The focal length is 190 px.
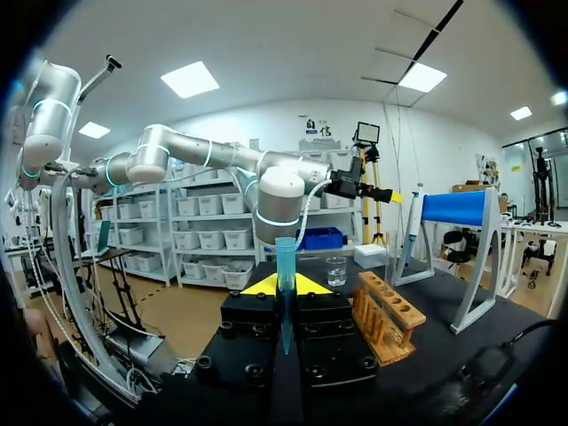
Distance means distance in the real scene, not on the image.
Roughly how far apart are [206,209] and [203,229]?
55.7cm

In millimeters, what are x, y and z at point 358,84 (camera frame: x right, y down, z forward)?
(996, -1715, 2078)

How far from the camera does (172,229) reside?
2.08 m

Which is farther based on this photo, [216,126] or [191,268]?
[216,126]

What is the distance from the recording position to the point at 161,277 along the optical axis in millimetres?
2072

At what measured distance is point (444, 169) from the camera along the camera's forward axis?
7.953ft

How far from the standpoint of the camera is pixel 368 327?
280 mm

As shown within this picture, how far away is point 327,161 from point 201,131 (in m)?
2.03

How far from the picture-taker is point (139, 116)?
83.99 inches

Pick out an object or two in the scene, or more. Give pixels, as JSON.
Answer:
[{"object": "beaker", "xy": [335, 270]}, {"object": "blue stand", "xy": [454, 209]}, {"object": "wooden rack", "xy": [387, 315]}]

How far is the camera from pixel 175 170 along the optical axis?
2083mm

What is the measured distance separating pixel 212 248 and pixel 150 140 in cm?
185.2

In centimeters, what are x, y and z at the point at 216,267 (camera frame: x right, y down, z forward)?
(-84.6, 71.1, 201.6)

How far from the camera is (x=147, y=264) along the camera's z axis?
215.4 centimetres

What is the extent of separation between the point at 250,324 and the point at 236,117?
9.805 feet

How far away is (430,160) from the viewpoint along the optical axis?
2.44 m

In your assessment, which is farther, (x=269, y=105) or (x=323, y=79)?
(x=269, y=105)

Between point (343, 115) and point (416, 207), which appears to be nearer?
point (416, 207)
